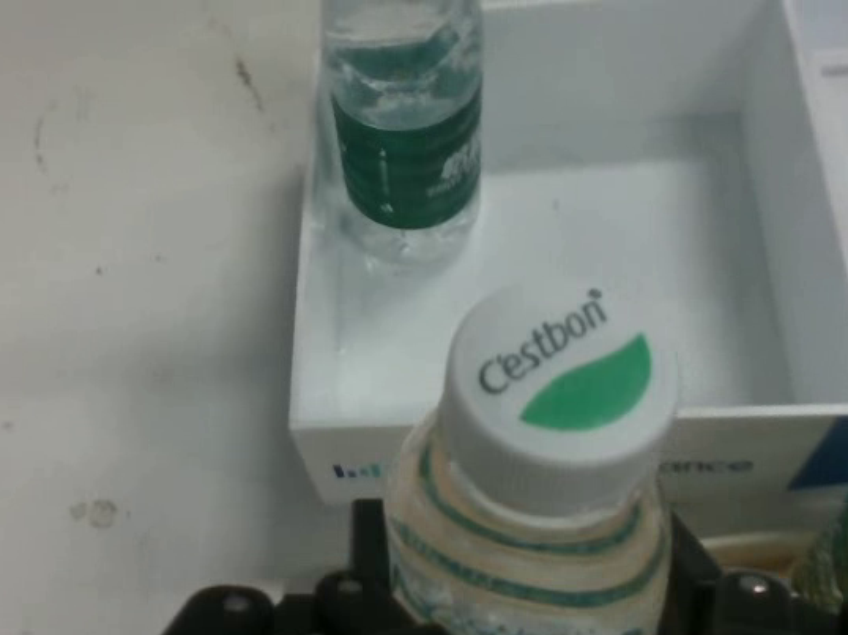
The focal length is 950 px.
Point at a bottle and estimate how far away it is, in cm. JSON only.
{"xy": [404, 57], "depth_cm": 33.4}
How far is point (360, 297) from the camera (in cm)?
44.4
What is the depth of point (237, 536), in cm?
39.9
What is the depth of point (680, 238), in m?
0.436
